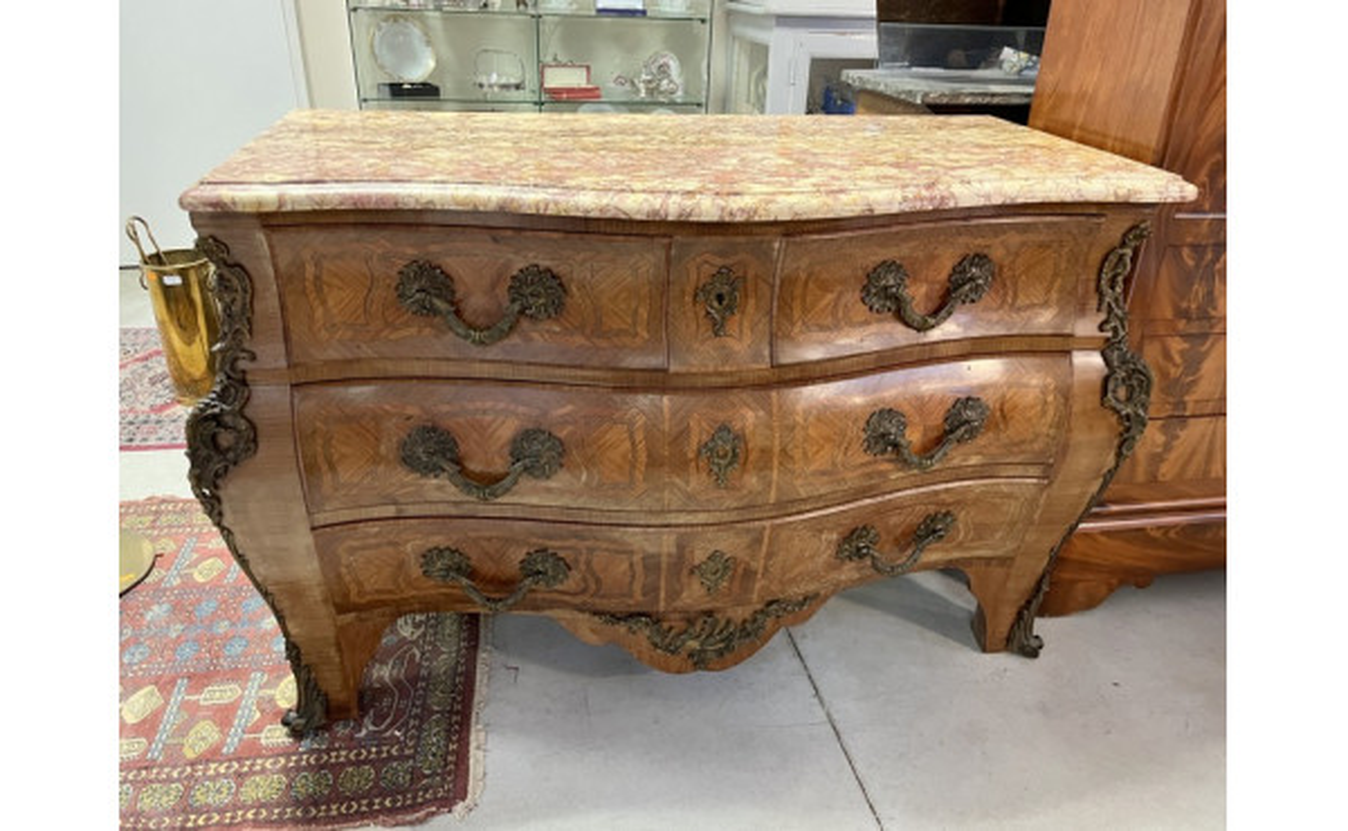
<question>Estimate the true distance between the marble top near (x=666, y=165) and the wooden drawer near (x=672, y=443). In metres, please.</question>
<answer>about 0.35 meters</answer>
<question>Tell which of the wooden drawer near (x=672, y=443) and the marble top near (x=666, y=165) is physically bigger.</question>
<answer>the marble top</answer>
<question>Looking at this photo, what's the depth of the wooden drawer near (x=672, y=443) (metres)?</question>
<answer>about 1.37 meters</answer>
<question>Quick question, how long is the drawer handle near (x=441, y=299) (metres)?</question>
<answer>about 0.20 meters</answer>
